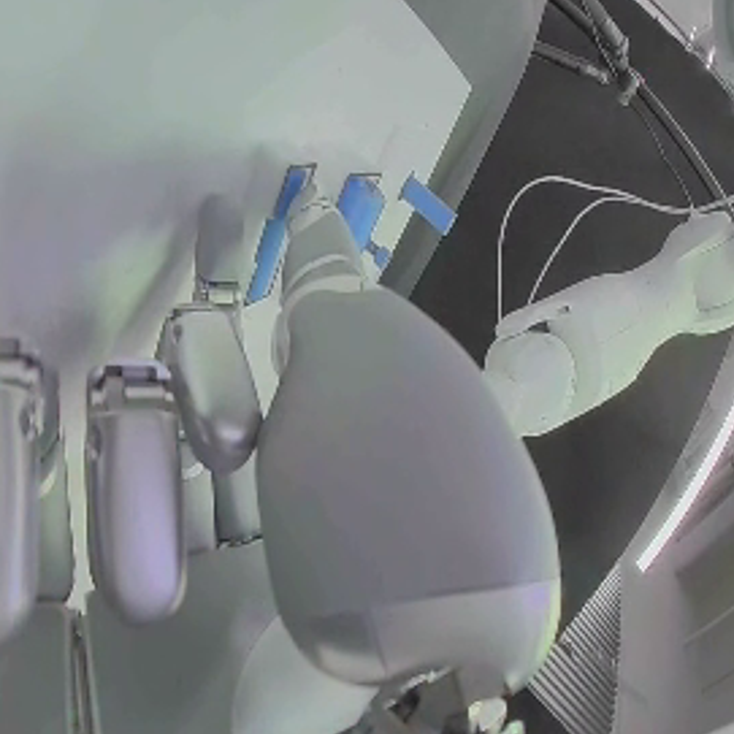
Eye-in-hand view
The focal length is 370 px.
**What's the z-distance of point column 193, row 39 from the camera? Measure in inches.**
2.6 in

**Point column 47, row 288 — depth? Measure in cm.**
6.7 cm

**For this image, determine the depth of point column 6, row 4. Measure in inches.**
1.1 in

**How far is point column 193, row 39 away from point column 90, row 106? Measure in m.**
0.030 m

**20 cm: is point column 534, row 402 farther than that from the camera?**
yes

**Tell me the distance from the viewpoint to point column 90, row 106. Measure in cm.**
5.4 cm

